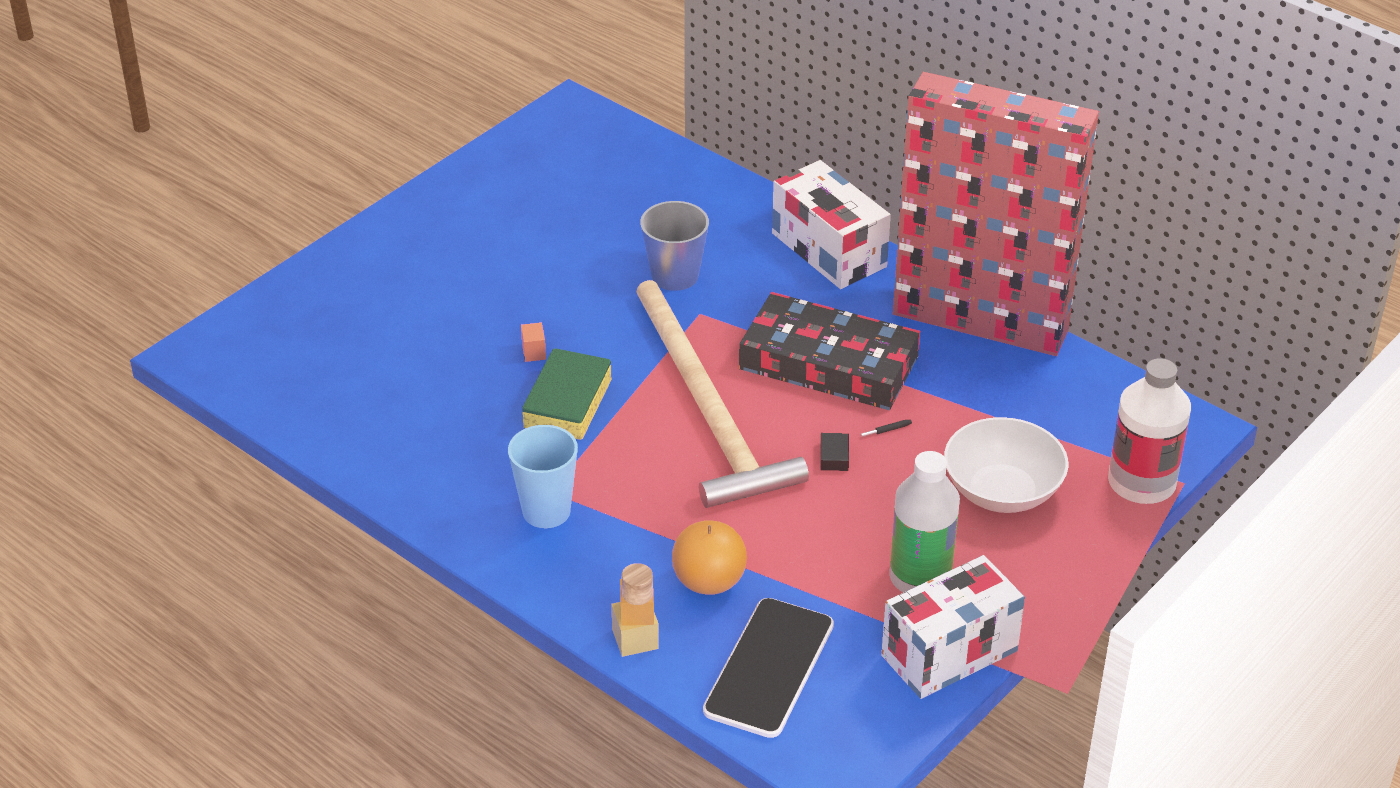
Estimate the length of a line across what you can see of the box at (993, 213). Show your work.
True size ≈ 19.4 cm
Edges: (901, 201), (1082, 226)
Size in the image = √((1082 - 901)² + (226 - 201)²) = 183 px
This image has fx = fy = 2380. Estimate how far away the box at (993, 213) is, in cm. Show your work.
Depth = focal length · true size / size in the image = 2380 · 19.4 / 183 = 252.3 cm
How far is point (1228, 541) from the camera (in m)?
1.769
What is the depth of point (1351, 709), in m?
2.342
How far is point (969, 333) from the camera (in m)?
2.611
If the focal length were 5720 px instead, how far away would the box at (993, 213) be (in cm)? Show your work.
Depth = focal length · true size / size in the image = 5720 · 19.4 / 183 = 606.4 cm
